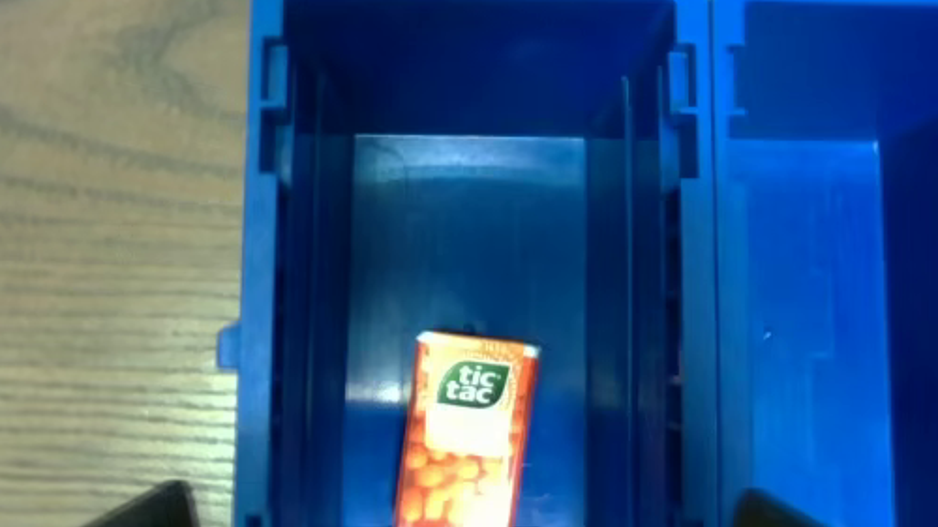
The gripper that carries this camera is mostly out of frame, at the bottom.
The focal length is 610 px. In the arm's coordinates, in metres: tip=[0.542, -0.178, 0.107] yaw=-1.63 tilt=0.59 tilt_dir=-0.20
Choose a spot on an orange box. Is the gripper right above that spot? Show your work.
Orange box: pixel (473, 372)
Going straight down, the gripper lands at: (442, 458)
Gap right in the picture ≈ 0.008 m
Gap up in the picture ≈ 0.024 m
Picture right, in the arm's axes = (cos(yaw), sin(yaw)) = (cos(-1.63), sin(-1.63)) = (-0.059, -0.998)
Picture up, in the arm's axes = (-sin(yaw), cos(yaw)) = (0.998, -0.059)
Move = gap right × picture right + gap up × picture up = 0.008 × (-0.059, -0.998) + 0.024 × (0.998, -0.059) = (0.023, -0.009) m
Goal = tip + move = (0.542, -0.178) + (0.023, -0.009) = (0.565, -0.187) m
Distance to move = √(0.023² + (-0.009)²) = 0.025 m
Lined up (within 0.02 m)? 0.025 ≥ 0.02, so no
